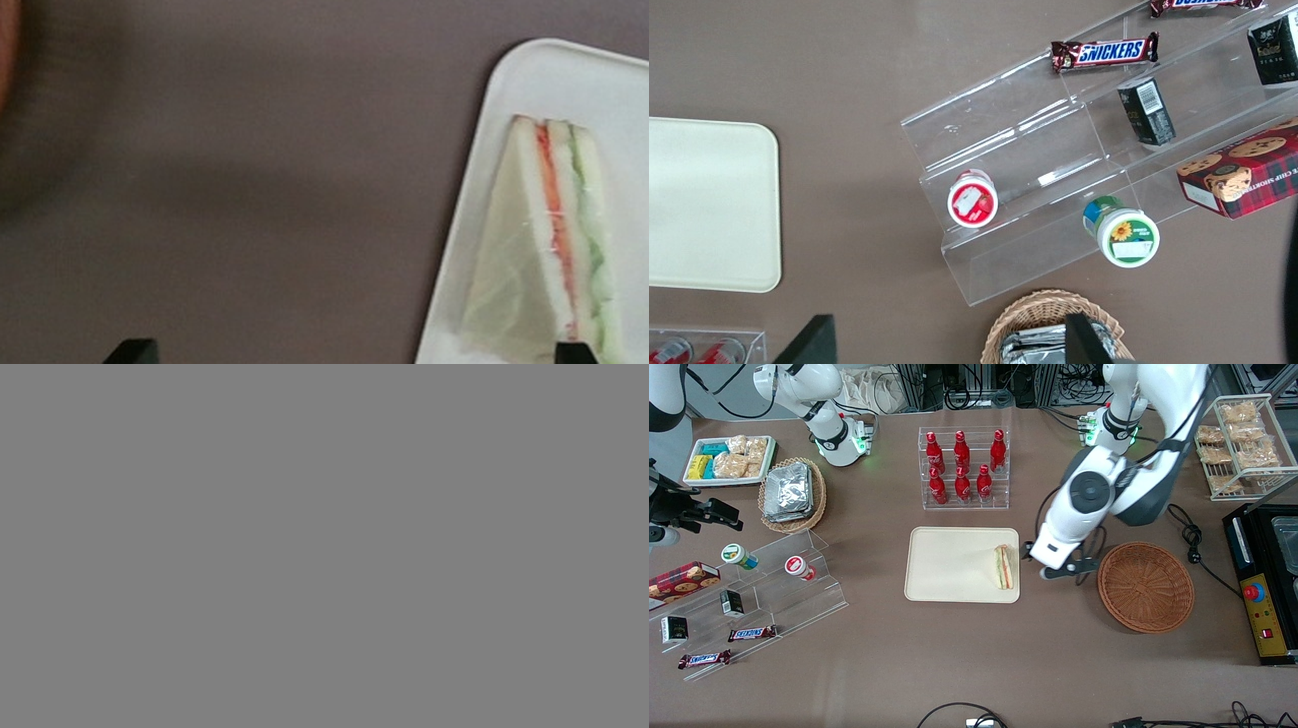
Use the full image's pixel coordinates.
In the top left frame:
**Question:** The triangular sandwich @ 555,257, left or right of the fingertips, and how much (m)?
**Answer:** Around 0.086m to the right.

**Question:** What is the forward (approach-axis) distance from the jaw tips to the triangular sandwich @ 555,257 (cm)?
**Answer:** 17.5cm more.

